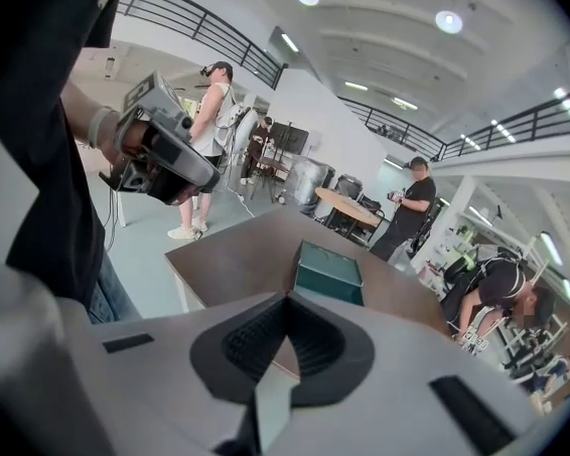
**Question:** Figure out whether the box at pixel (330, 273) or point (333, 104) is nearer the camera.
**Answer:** the box at pixel (330, 273)

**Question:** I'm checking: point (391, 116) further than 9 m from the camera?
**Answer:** no

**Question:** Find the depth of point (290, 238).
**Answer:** 0.73 m

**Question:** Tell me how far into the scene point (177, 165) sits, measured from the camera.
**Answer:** 0.13 m

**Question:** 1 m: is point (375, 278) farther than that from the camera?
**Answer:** no

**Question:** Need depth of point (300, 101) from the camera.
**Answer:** 3.87 m

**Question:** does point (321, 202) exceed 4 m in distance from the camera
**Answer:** no

